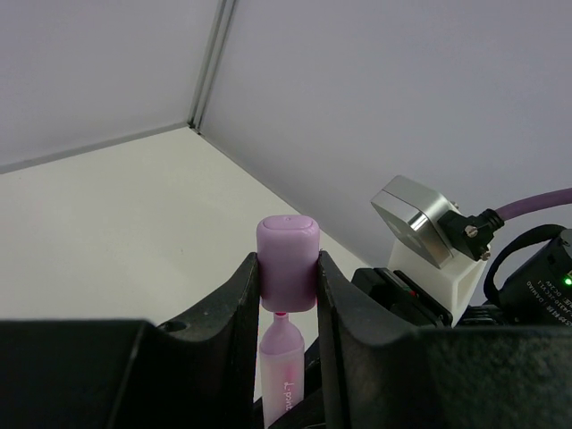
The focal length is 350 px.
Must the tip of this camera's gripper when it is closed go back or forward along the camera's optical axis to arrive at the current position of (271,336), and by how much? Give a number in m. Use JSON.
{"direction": "forward", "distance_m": 0.019}

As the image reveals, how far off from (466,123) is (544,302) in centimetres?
50.2

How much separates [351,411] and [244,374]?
3.5 cm

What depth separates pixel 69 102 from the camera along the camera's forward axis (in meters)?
0.60

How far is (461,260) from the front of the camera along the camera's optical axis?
0.18m

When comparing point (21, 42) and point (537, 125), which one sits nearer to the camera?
point (21, 42)

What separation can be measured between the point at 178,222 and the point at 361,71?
1.463 ft

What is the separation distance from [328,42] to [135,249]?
1.708 feet

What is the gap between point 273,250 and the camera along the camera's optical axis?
0.13 metres

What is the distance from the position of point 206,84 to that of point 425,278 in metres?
0.78

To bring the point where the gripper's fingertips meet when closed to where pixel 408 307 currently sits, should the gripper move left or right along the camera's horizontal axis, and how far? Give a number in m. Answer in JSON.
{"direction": "right", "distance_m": 0.065}

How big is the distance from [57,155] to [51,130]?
0.163ft

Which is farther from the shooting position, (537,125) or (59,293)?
(537,125)

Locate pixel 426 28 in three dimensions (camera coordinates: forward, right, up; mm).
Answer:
(590, 231, 320)

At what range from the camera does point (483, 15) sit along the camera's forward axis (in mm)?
546

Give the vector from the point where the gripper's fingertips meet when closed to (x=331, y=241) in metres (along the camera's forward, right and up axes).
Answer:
(0.614, 0.089, -0.038)

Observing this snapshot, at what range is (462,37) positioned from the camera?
570 mm

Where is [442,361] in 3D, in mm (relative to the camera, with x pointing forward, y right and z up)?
(32, 14, -13)

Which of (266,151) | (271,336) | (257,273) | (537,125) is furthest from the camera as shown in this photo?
(266,151)

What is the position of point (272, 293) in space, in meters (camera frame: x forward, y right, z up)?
(0.137, -0.007, -0.030)

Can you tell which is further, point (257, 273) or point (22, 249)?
point (22, 249)

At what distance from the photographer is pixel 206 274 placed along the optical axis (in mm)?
565

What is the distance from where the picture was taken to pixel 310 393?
205mm

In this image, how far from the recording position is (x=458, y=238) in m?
0.17

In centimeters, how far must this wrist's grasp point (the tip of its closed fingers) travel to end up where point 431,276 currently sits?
9.1

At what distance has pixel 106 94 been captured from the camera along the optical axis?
65.1cm

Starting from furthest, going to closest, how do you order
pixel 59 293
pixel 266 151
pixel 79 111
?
1. pixel 266 151
2. pixel 79 111
3. pixel 59 293
